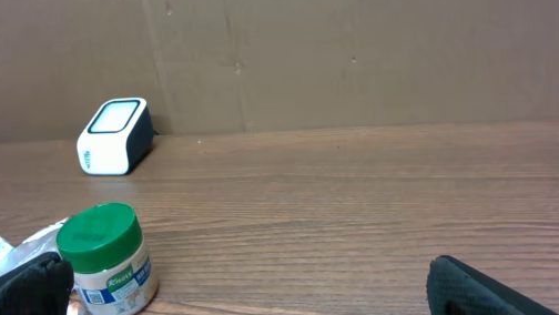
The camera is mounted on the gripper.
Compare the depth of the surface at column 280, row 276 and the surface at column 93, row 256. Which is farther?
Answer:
the surface at column 280, row 276
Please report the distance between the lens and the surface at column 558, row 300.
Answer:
296 mm
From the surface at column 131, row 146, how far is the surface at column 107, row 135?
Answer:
40 mm
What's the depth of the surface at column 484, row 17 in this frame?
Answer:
508 mm
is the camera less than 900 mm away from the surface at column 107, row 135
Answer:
yep
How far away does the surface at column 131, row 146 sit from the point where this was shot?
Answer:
549 mm
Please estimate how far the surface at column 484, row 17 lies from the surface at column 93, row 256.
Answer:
561 mm
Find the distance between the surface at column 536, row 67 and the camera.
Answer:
530 mm
